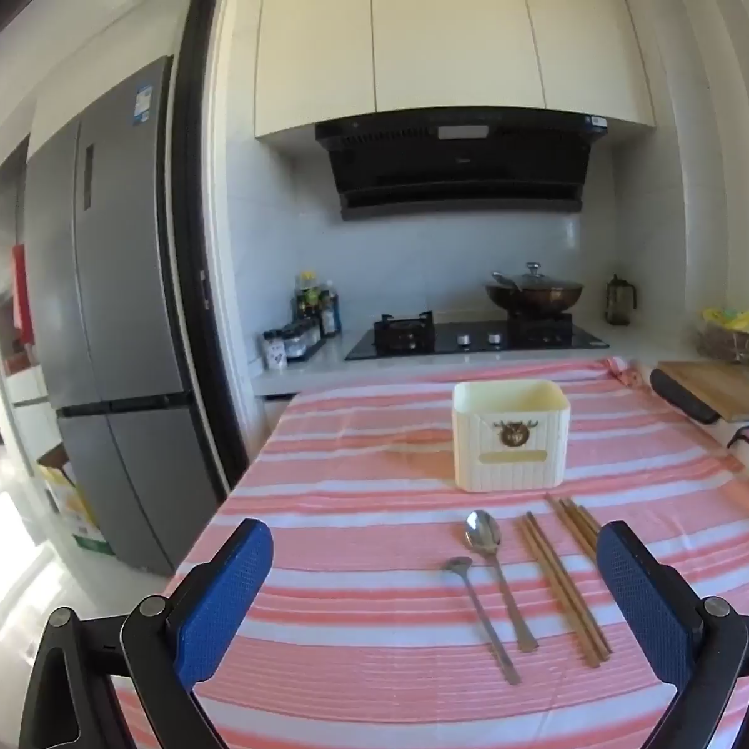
Seen from the camera, does the fridge near <108, 337> appear farther or closer than the cream utensil box near <510, 426>?
a: farther
b: closer
Answer: a
Considering only the image's vertical axis, to reach the fridge near <108, 337>, which way does the large spoon near <483, 534> need to move?
a: down
b: up
Answer: b
Versus the small spoon near <458, 565>, is the fridge near <108, 337> closer or farther in camera depth?
a: closer
b: farther
Answer: b
The fridge near <108, 337> is fixed in place. Closer to the camera or farther from it: which way does the large spoon near <483, 534> have to go to reach it?
a: farther
b: closer
Answer: a
